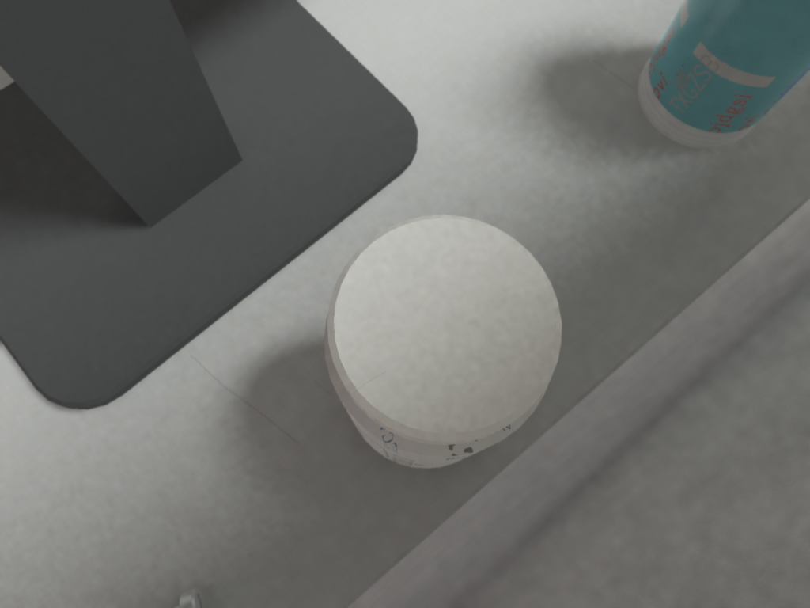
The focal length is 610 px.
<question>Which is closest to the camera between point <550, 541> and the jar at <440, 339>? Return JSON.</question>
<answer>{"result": "jar at <440, 339>"}</answer>
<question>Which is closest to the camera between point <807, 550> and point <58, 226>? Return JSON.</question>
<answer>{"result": "point <807, 550>"}</answer>
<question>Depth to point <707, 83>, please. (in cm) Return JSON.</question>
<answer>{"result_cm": 28.1}</answer>
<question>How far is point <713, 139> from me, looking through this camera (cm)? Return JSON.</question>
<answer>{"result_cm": 31.3}</answer>
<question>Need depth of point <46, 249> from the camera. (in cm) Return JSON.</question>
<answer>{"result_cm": 28.8}</answer>
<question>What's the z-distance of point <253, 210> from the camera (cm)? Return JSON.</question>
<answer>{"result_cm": 29.6}</answer>
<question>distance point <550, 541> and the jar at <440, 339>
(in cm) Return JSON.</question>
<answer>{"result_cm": 12.9}</answer>
